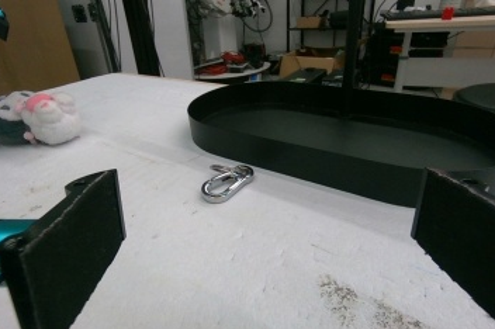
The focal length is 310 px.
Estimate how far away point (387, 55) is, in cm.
246.8
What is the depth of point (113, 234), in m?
0.088
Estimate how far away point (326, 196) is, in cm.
21.9
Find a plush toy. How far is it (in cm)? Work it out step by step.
Pixel: (49, 114)
Edge pixels: (49, 94), (49, 144)
Size in pixels = 144 - 94 = 50 px
True size ≈ 5.3 cm
Distance from the camera = focal length · true size / size in pixels = 310 · 5.3 / 50 = 32.9 cm
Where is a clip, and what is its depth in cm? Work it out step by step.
Pixel: (239, 173)
Edge pixels: (204, 184), (248, 184)
Size in pixels = 248 - 204 = 44 px
True size ≈ 3.4 cm
Distance from the camera = focal length · true size / size in pixels = 310 · 3.4 / 44 = 24.0 cm
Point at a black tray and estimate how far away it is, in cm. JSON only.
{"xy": [274, 125], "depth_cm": 34.0}
